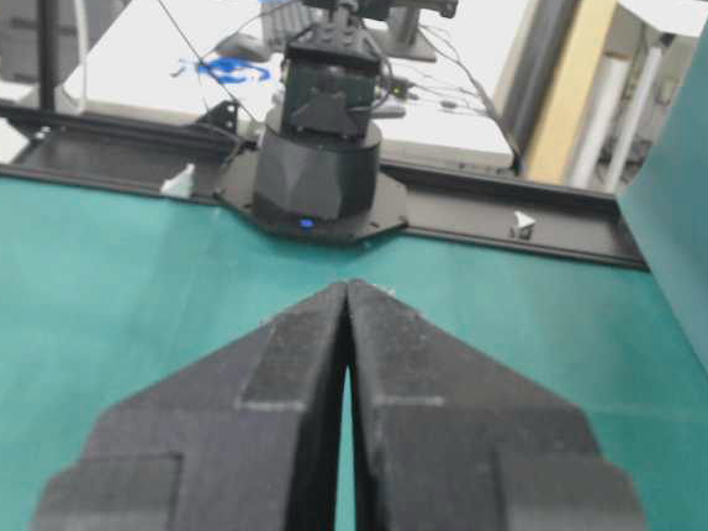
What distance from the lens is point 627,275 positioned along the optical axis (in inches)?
32.56

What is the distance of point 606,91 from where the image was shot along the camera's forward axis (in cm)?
205.1

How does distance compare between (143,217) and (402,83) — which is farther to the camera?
(402,83)

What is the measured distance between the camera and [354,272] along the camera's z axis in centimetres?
73.2

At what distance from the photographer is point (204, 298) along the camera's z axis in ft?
2.152

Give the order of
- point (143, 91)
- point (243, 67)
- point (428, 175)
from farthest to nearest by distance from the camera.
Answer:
point (243, 67) > point (143, 91) > point (428, 175)

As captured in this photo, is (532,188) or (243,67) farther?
(243,67)

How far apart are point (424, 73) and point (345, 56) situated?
2.038 feet

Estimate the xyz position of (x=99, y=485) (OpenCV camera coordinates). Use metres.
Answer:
(-0.025, 0.022, 0.079)

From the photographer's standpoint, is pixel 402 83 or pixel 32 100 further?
pixel 402 83

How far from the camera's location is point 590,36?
1.901 m

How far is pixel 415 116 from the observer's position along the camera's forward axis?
1.153 m

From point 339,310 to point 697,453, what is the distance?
1.809 feet

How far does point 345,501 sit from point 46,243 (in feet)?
1.157

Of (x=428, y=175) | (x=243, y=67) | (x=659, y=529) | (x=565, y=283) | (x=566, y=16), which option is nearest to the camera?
(x=659, y=529)

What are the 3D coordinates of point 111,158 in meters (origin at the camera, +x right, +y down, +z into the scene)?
(-0.252, -0.111, 0.837)

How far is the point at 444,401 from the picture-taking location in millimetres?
93

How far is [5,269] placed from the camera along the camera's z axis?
2.094 ft

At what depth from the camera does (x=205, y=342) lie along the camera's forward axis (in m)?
0.608

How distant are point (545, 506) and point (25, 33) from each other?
357.8cm

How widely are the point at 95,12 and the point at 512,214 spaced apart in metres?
2.379

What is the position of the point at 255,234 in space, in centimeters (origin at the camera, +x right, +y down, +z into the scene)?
(-9.2, -3.0, 75.7)

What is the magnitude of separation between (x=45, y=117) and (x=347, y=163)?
1.179ft
